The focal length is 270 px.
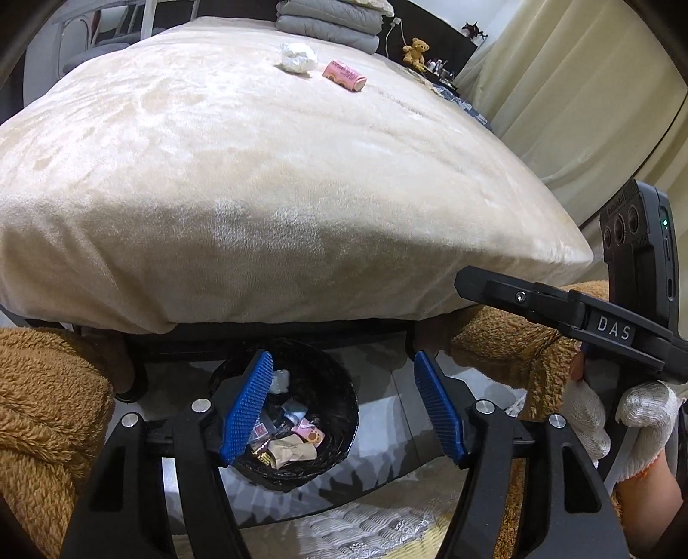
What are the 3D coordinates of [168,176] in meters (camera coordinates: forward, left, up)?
(0.125, 0.107, 0.068)

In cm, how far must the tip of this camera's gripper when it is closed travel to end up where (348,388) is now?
33.1

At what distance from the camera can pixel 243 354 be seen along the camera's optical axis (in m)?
0.439

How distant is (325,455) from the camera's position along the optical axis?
39.9 centimetres

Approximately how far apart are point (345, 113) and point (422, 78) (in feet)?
5.304

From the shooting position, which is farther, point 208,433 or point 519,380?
point 519,380

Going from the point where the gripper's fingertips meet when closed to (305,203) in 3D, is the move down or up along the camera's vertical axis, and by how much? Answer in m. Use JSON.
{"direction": "up", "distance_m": 0.091}

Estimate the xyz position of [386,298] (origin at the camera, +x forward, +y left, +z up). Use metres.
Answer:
(0.291, -0.046, -0.012)

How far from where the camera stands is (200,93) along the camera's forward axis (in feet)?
0.555

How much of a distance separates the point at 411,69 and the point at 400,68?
34.3 cm

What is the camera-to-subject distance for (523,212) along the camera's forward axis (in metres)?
0.356

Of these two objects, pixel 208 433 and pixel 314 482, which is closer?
pixel 208 433

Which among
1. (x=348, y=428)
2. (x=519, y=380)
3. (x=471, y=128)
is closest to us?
(x=519, y=380)

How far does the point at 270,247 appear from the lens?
0.568ft

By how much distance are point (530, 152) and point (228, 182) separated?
1690 millimetres

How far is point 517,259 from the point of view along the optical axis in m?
0.323

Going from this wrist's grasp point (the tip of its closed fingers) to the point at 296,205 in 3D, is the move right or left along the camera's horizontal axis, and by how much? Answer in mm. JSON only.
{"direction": "left", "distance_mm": 32}

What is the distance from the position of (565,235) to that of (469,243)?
1.546ft

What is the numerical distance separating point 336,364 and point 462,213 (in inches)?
12.47

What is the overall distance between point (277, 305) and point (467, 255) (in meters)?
0.203

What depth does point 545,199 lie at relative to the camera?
1.826 feet

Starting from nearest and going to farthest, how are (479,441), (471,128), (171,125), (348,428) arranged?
(479,441) < (171,125) < (348,428) < (471,128)

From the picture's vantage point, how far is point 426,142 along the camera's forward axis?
305 millimetres

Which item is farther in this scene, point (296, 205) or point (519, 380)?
point (519, 380)

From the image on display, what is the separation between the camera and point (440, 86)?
1310mm

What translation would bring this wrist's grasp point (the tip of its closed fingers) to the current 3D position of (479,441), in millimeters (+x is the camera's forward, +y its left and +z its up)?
(-68, -40, -11)

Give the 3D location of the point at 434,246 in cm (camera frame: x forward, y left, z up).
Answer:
(23.6, -8.4, 3.8)
